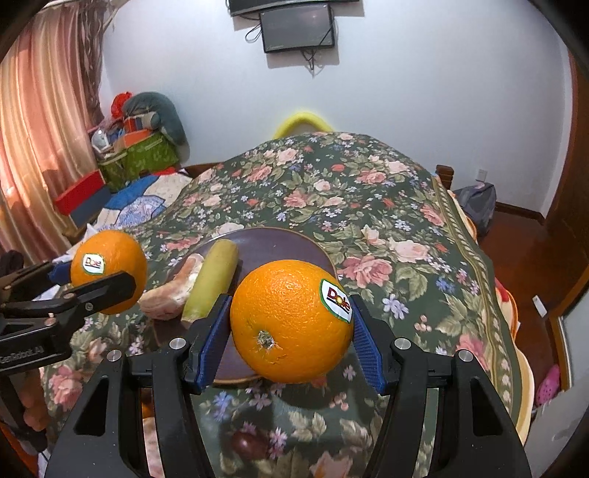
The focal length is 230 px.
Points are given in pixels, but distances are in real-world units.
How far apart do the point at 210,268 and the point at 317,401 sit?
0.158m

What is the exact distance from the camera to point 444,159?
1.144 meters

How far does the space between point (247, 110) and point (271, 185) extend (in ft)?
3.631

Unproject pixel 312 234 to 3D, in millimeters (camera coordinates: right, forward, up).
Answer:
(34, 306, 14)

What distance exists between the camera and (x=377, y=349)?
72 millimetres

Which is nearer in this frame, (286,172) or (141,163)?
(286,172)

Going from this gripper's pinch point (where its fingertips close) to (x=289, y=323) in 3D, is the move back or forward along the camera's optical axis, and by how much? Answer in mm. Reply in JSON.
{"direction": "back", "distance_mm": 37}

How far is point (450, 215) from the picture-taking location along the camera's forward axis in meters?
0.358

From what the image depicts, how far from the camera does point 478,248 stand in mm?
281

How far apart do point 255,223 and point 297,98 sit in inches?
45.08

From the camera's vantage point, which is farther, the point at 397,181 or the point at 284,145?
the point at 284,145

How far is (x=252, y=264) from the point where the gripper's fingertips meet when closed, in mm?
135

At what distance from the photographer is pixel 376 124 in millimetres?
1143

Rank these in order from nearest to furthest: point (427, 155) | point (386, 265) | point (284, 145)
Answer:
point (386, 265) < point (284, 145) < point (427, 155)

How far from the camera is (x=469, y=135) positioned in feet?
3.177

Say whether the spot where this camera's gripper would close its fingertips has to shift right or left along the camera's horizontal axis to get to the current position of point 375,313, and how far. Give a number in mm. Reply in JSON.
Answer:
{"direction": "right", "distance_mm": 79}

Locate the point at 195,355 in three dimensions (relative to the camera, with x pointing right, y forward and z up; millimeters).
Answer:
(-33, 70, -40)

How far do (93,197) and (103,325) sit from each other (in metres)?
0.976

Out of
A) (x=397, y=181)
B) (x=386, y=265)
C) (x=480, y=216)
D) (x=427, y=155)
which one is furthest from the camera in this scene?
(x=427, y=155)

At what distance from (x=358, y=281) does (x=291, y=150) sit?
15.71 inches

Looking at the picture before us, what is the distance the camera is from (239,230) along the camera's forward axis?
0.294 metres

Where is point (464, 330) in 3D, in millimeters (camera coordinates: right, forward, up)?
(179, 166, -87)

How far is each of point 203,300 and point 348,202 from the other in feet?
0.928

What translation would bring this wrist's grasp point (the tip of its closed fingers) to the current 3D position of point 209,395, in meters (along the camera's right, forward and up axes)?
(-0.065, 0.019, -0.087)

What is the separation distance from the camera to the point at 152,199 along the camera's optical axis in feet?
2.703

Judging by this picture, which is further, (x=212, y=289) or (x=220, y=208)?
(x=220, y=208)

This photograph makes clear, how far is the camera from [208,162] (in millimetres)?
1576
